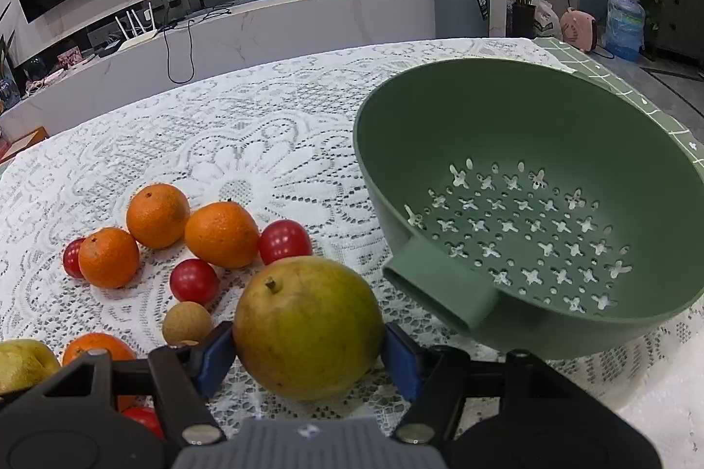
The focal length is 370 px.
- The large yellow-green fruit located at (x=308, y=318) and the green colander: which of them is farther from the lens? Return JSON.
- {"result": "green colander"}
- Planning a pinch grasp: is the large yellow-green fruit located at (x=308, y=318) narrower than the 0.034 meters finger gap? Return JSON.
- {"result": false}
